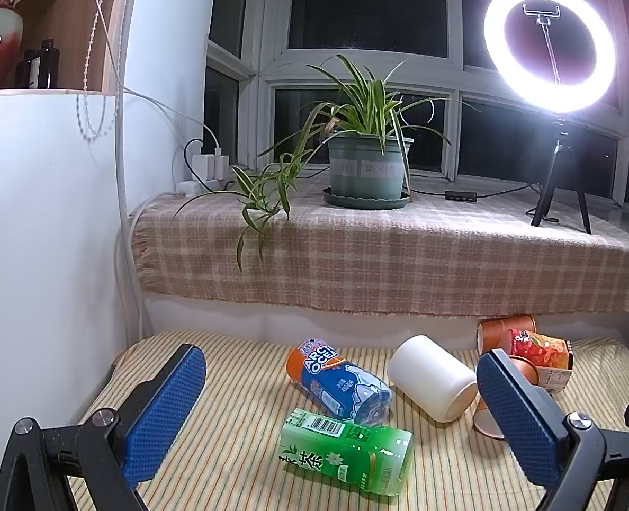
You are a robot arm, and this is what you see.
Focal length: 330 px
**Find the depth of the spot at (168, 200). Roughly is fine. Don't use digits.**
fifty-three centimetres

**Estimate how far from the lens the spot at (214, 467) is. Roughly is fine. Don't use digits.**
twenty-seven centimetres

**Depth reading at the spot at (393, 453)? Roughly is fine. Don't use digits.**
twenty-three centimetres

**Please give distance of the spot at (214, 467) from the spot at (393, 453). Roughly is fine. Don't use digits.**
eighteen centimetres

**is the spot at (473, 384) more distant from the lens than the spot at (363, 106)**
no

